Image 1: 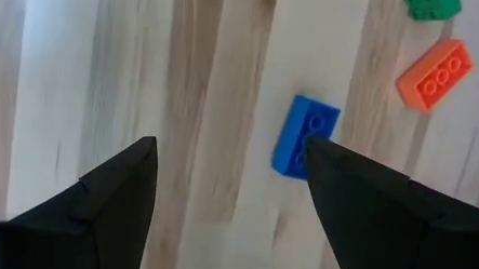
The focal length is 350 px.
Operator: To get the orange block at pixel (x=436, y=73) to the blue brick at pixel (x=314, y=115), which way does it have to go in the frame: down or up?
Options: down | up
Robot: down
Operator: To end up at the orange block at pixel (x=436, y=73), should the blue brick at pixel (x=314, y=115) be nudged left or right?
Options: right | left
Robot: right
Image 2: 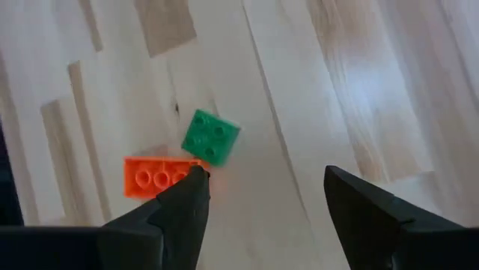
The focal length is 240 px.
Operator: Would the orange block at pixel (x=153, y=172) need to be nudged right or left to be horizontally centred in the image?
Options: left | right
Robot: right
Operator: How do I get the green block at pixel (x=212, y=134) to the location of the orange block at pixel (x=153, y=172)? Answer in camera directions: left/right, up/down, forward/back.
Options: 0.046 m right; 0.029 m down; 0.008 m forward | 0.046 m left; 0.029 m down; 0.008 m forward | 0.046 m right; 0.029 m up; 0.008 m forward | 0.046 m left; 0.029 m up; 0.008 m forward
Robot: 0.046 m left; 0.029 m down; 0.008 m forward
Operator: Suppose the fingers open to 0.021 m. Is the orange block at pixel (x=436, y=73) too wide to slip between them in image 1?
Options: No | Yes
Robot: Yes
